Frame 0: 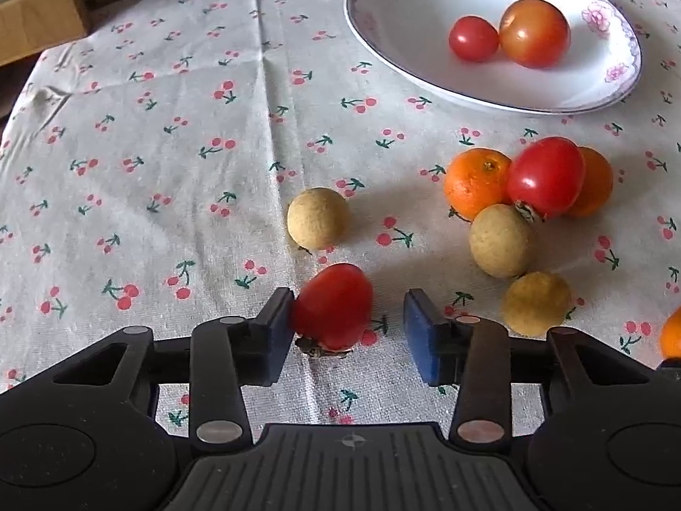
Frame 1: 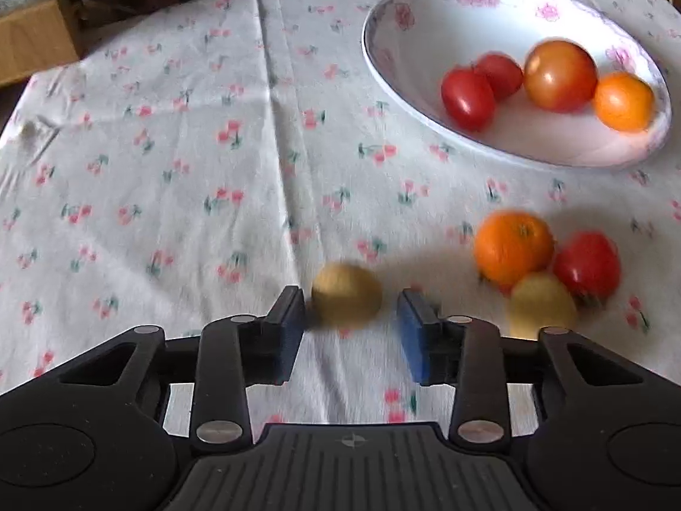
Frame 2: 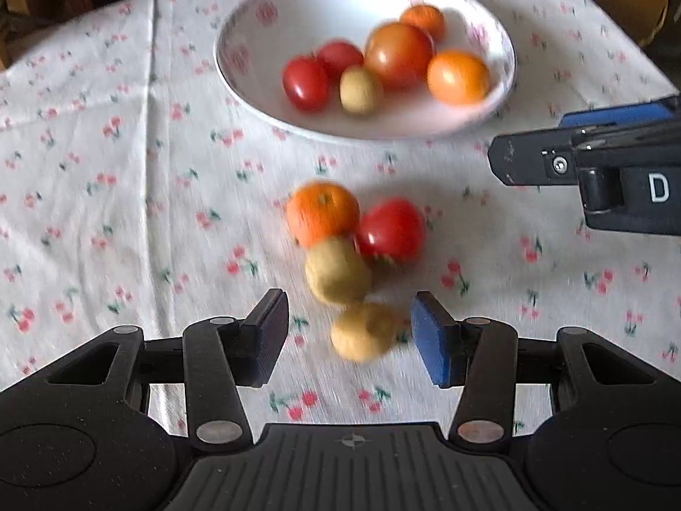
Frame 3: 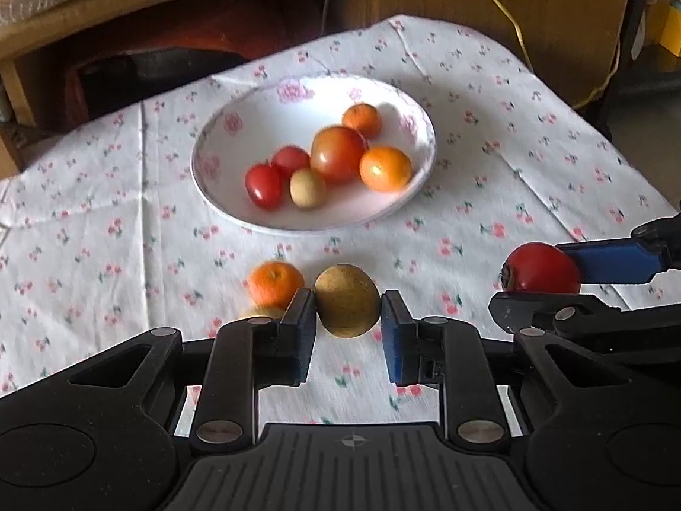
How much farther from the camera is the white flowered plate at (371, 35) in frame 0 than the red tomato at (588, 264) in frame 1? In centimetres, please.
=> 8.2 cm
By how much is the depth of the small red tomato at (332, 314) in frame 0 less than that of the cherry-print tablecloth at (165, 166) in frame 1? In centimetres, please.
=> 7.3 cm
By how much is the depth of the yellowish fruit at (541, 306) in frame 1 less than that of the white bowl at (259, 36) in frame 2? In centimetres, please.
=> 13.2 cm
